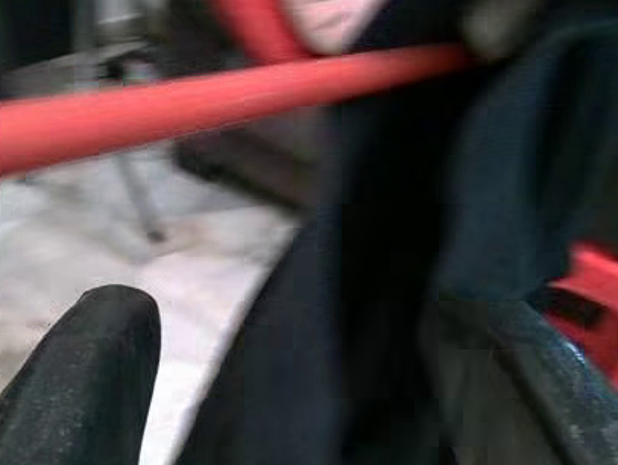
Tell which is farther away: the point at (444, 298) or the red bar at (63, 131).
The point at (444, 298)

Identify the one closer to the camera: the point at (302, 102) or the point at (453, 321).
The point at (453, 321)

Between the point at (605, 298) and the point at (35, 143), which is at greater depth?
The point at (605, 298)

Report the depth value at the point at (515, 435).
6.7 centimeters

Compute the depth of the point at (132, 446) in camera coordinates.
7.3 centimeters

For the log: distance between the red bar at (63, 131) and the point at (605, 298)?
98.7 centimeters

